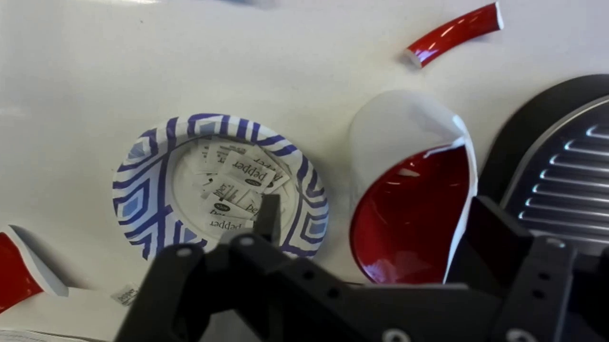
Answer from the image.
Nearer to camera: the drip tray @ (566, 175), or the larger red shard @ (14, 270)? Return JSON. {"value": "drip tray"}
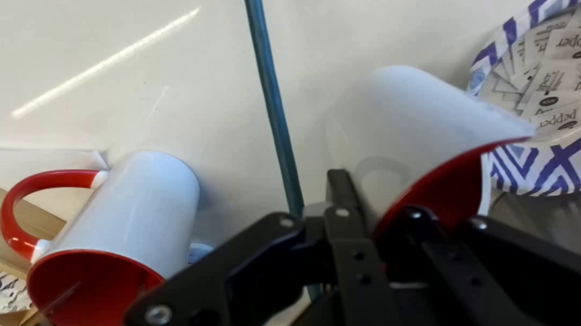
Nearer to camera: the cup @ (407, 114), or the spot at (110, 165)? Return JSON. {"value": "cup @ (407, 114)"}
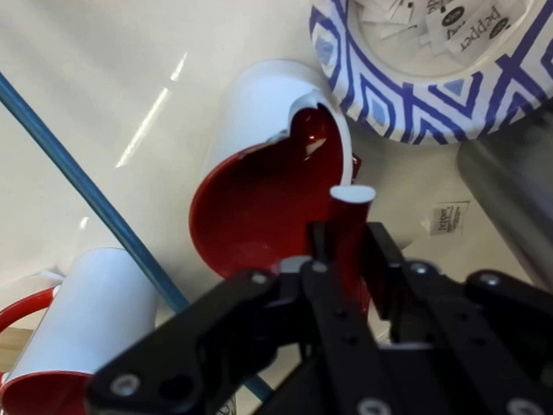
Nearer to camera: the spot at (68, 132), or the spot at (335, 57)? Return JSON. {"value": "spot at (335, 57)"}
